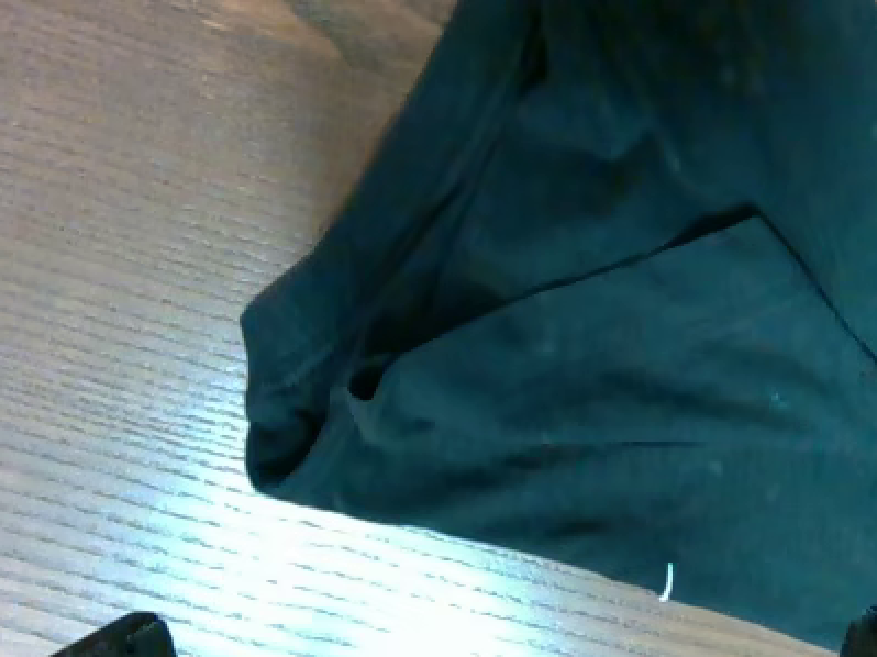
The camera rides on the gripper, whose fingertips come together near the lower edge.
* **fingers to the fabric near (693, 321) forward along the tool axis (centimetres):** 12.9
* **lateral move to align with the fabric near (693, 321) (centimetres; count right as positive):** +5.4
